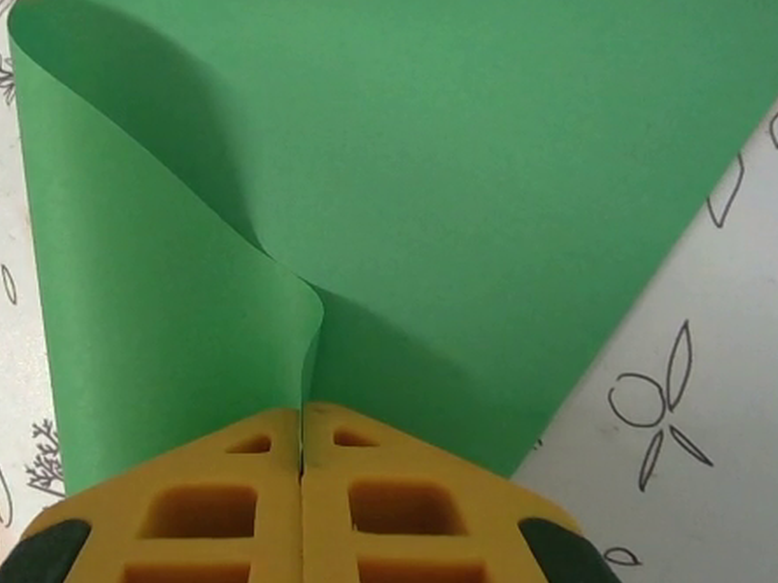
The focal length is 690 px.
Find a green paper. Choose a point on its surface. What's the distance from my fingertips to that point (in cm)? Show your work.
Where the fingertips would meet: pixel (302, 444), depth ≈ 9.4 cm
Green paper: pixel (410, 46), depth ≈ 9.8 cm
Forward = object depth - fingertip depth = 9.8 - 9.4 = 0.4 cm
Right of the fingertips ≈ 1.5 cm
Down from the fingertips ≈ -5.5 cm
Distance = √(forward² + right² + down²) = √(0.4² + 1.5² + (-5.5)²) = 5.7 cm
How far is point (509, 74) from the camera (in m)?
0.094
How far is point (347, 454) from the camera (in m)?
0.077
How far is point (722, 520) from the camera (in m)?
0.083
